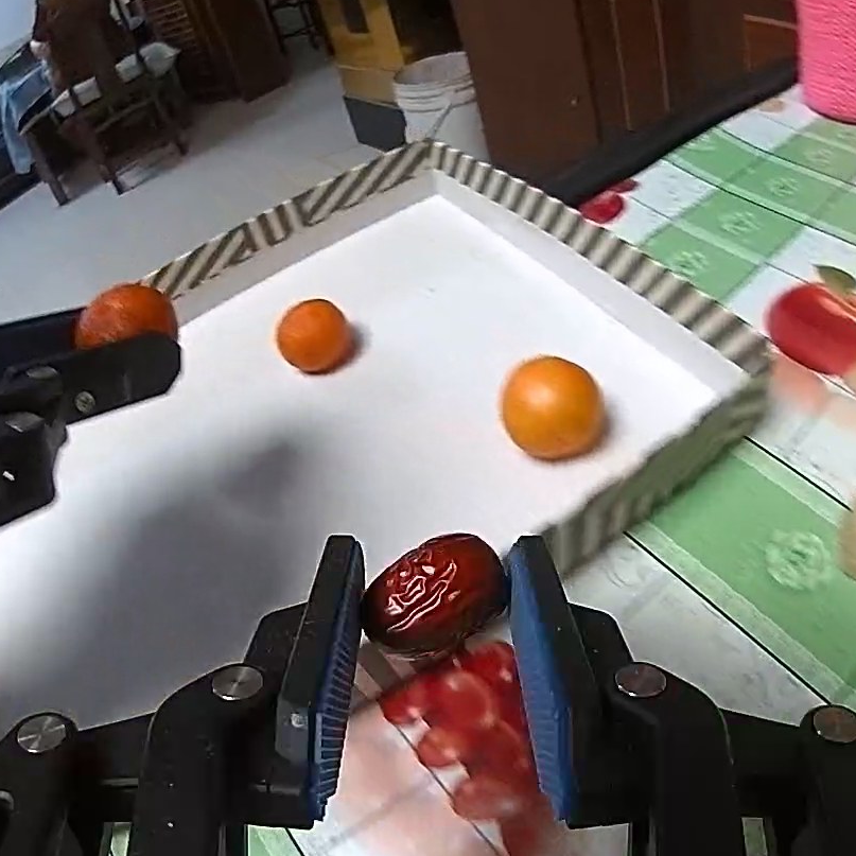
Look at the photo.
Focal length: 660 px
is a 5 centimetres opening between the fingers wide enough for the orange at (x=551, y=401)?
Yes.
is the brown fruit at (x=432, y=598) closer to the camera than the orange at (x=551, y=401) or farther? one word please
Closer.
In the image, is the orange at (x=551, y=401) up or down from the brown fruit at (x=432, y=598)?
Up.
